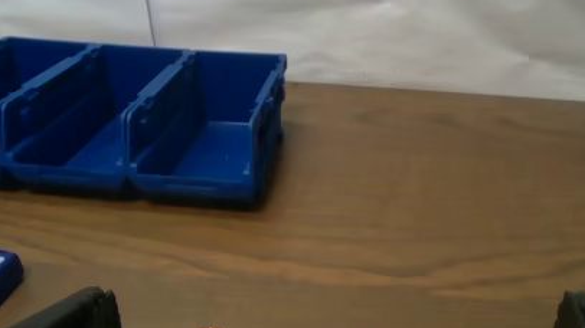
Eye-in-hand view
Which is at a greater distance from the camera, pixel (x=226, y=278) or the tray seen at (x=100, y=121)?
A: the tray seen at (x=100, y=121) B: pixel (x=226, y=278)
Answer: A
Estimate how far from the lens pixel (x=530, y=95) is.
A: 119.8 cm B: 57.9 cm
Answer: B
Tell me: pixel (x=520, y=33) or pixel (x=288, y=266), which is nearer the camera?
A: pixel (x=288, y=266) B: pixel (x=520, y=33)
Answer: A
Along the viewing direction, how far away is pixel (x=52, y=261)?
A: 134.0 cm B: 35.2 cm C: 261.4 cm D: 68.7 cm
Answer: B
